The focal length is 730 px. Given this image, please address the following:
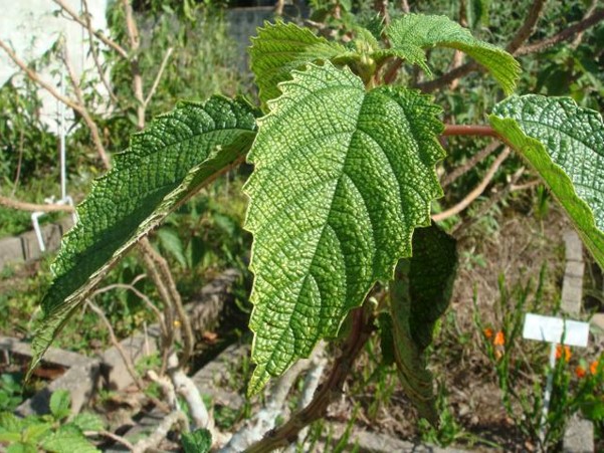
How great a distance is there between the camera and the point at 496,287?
401 centimetres

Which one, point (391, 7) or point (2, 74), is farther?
point (2, 74)

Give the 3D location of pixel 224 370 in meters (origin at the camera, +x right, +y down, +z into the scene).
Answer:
(-0.35, 0.64, 3.26)

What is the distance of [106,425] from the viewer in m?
3.08

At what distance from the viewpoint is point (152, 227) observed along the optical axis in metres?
0.67

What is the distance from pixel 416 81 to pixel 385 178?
1.31 metres

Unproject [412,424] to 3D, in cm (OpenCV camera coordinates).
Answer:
(44, 79, 293)

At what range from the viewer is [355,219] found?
1.79 ft

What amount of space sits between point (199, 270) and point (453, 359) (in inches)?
66.5

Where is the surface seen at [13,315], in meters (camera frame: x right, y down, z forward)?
(-1.52, 0.47, 3.86)

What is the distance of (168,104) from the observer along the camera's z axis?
5.80 m

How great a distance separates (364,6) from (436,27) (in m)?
4.50

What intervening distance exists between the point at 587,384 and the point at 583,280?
79.8 inches

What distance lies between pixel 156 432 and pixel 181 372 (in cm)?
46

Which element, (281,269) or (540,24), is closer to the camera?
(281,269)

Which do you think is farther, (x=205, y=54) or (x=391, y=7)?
(x=205, y=54)

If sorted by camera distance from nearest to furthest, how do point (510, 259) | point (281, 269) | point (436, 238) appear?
point (281, 269) → point (436, 238) → point (510, 259)

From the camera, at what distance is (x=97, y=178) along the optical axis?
0.70 meters

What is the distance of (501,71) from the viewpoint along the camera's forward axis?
2.40 ft

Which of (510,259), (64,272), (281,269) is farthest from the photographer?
(510,259)

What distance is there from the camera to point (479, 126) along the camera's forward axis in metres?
0.76

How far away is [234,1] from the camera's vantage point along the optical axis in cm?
1057

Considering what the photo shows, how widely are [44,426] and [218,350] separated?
1946 mm
